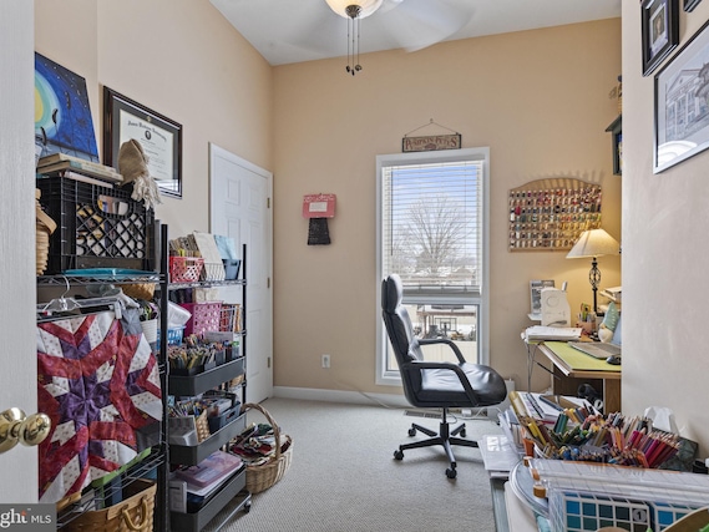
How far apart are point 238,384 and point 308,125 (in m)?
2.34

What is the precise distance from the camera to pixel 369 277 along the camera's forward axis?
339 cm

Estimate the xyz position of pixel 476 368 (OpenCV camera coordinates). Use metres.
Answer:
(0.84, 0.70, 2.65)

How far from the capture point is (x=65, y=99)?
1694mm

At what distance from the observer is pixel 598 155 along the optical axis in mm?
2858

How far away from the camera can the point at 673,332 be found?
38.2 inches

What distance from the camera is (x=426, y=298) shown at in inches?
129

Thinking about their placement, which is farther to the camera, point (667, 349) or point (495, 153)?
point (495, 153)

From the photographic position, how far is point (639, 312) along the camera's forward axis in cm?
117

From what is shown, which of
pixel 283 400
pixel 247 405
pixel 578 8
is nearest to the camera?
pixel 247 405

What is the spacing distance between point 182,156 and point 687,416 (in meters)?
2.69

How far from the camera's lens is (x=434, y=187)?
10.7 feet

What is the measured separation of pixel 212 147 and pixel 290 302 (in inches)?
58.2

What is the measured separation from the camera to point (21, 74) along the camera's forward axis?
0.67m

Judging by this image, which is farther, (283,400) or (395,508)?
(283,400)

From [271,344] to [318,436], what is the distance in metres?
1.07

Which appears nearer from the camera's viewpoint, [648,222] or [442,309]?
[648,222]

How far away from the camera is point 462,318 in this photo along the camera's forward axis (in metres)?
3.24

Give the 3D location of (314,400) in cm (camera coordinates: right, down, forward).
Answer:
(-35, 120, 351)

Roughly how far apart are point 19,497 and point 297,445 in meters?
2.16

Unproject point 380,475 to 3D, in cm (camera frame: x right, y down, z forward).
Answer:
(15, 121, 224)

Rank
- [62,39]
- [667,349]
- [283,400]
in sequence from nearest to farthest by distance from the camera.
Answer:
[667,349] < [62,39] < [283,400]

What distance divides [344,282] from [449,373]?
1.25 m
